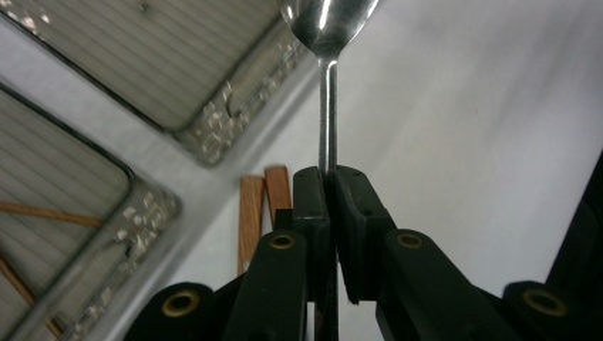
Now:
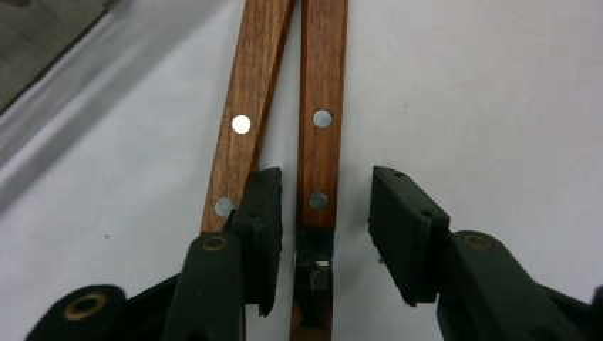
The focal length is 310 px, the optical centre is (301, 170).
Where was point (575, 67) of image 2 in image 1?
[413, 194]
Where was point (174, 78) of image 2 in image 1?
[209, 245]
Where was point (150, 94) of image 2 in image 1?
[198, 256]
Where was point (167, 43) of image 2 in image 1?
[203, 227]
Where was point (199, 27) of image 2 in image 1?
[218, 216]
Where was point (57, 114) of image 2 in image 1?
[152, 276]
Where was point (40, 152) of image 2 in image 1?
[145, 299]
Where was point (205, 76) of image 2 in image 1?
[225, 240]
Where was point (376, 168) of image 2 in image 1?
on the gripper
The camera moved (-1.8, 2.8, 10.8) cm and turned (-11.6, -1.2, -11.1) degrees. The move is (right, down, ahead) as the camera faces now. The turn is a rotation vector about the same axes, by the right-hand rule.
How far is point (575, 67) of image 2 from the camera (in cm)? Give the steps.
Same point in image 1: (413, 194)
Lens distortion: small
Without the rotation = (413, 194) rotated by (11.6, 1.2, 11.1) degrees = (419, 153)
Shift in x = 419 − 575 = -156 px
Pixels from centre = 419 − 301 = 118 px
Depth = (focal length × move right − pixels from centre × move ahead) / shift = (310 × (-1.8) − 118 × 10.8) / (-156) = (-558 − 1274.4) / (-156) = -1832.4 / (-156) = 11.7 cm
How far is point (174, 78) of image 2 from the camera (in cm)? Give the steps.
Same point in image 1: (209, 245)
Lens distortion: small
Without the rotation = (209, 245) rotated by (11.6, 1.2, 11.1) degrees = (212, 163)
Shift in y = 163 − 78 = 85 px
Pixels from centre = 163 − 170 = -7 px
Depth = (focal length × move down − pixels from centre × move ahead) / shift = (310 × 2.8 − (-7) × 10.8) / 85 = (868 − (-75.6)) / 85 = 943.6 / 85 = 11.1 cm
